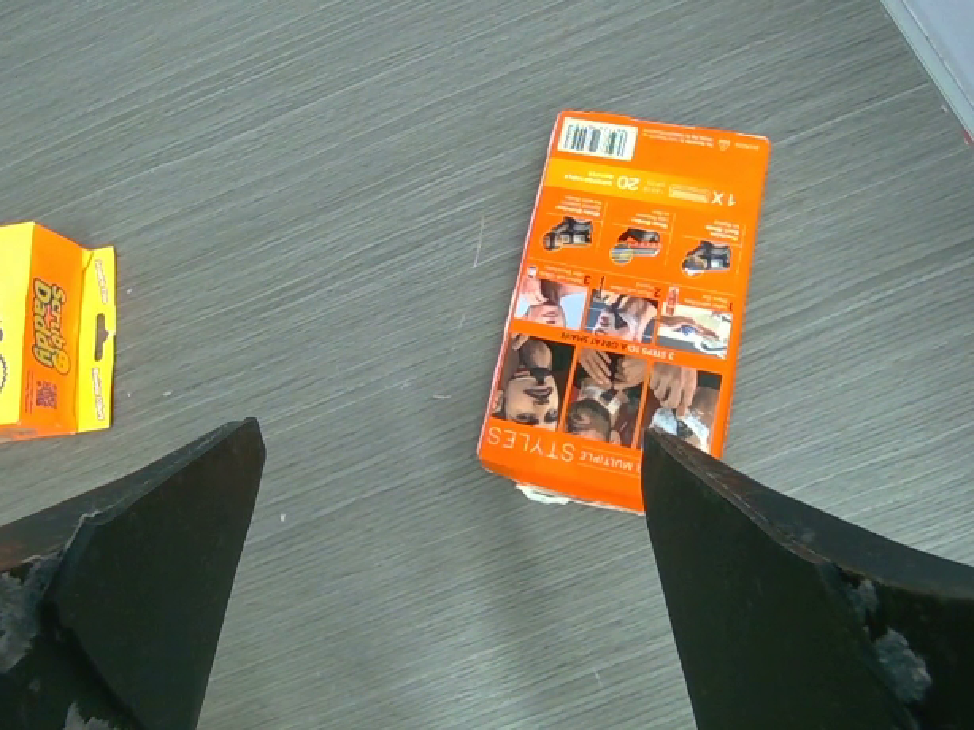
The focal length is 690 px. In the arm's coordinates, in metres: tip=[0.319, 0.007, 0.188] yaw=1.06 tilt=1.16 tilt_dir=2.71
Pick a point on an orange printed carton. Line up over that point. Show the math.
Orange printed carton: pixel (625, 300)
Spot straight below the gripper: (519, 506)
Offset right in the picture ≈ 0.053 m
Offset up in the picture ≈ 0.088 m
Picture right, in the arm's axes = (cos(yaw), sin(yaw)) = (cos(1.06), sin(1.06)) = (0.489, 0.872)
Picture up, in the arm's axes = (-sin(yaw), cos(yaw)) = (-0.872, 0.489)
Move = offset right × picture right + offset up × picture up = 0.053 × (0.489, 0.872) + 0.088 × (-0.872, 0.489) = (-0.051, 0.089) m
Goal = tip + move = (0.319, 0.007) + (-0.051, 0.089) = (0.268, 0.096) m
Length of the move = √((-0.051)² + 0.089²) = 0.103 m
Lined up before moving (within 0.02 m)? 0.103 ≥ 0.02, so no
